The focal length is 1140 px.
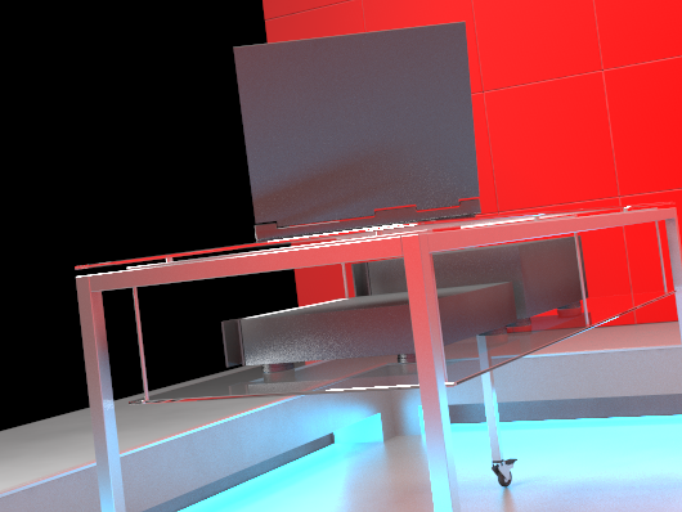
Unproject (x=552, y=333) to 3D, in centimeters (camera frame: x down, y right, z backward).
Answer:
(13, 37, -198)

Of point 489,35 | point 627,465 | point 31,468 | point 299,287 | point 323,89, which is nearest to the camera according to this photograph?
point 323,89

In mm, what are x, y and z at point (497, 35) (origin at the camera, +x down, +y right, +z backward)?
(-902, 639, -4624)

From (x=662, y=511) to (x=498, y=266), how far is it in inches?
31.0

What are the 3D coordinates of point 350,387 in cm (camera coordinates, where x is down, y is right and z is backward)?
(18, 1, -156)

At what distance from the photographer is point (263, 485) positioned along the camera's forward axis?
345 cm

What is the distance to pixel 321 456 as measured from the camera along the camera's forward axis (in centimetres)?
384

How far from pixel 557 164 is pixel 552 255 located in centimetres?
224

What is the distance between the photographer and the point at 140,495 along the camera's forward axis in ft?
9.18

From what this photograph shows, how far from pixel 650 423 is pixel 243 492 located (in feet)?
4.33

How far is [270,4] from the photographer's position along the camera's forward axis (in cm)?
511

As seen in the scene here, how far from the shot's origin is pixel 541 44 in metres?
4.54

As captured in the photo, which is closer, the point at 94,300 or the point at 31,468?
the point at 94,300

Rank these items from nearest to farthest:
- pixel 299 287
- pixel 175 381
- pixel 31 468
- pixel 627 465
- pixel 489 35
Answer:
pixel 31 468, pixel 627 465, pixel 175 381, pixel 489 35, pixel 299 287

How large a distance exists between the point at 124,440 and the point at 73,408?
88cm

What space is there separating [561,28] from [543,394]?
1.55m

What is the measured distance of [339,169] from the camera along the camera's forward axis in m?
1.68

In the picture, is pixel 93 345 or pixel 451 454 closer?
pixel 451 454

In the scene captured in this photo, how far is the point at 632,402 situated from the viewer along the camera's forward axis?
386 cm

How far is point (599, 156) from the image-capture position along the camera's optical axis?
4.46 metres

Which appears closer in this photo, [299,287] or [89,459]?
[89,459]

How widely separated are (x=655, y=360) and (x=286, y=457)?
123 centimetres

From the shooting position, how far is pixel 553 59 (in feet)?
14.8
